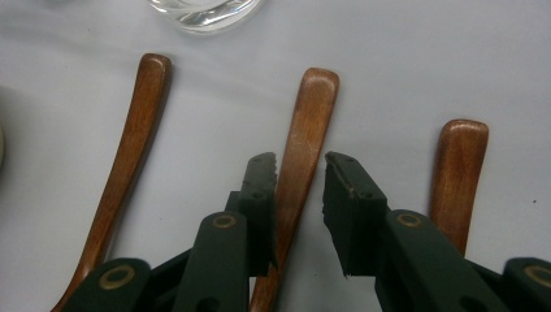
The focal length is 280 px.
true distance the spot at (52, 155) to the spoon handle at pixel (302, 150) (cm):
12.8
farther target (the spoon handle at pixel (302, 150), the spot at (100, 78)):
spot at (100, 78)
the spot at (435, 195) observed depth (cm):
10.7
depth at the spot at (213, 141) (cm):
13.0
nearer item, the spot at (534, 134) vs the spot at (52, 155):
spot at (534, 134)
